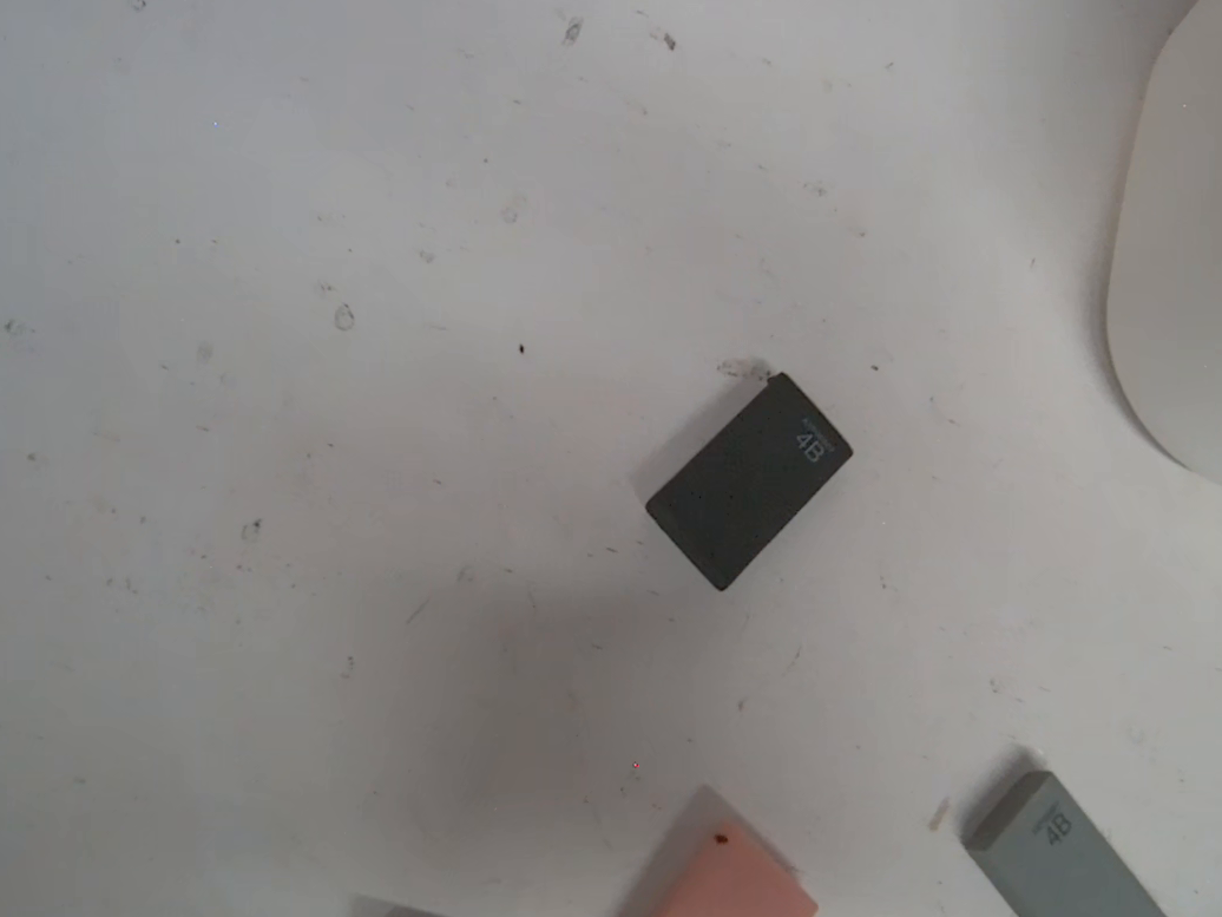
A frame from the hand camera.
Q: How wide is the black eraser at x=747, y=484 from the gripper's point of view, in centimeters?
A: 2.4 cm
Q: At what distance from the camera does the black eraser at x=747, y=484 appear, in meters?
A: 0.177 m
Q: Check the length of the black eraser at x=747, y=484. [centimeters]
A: 4.5 cm
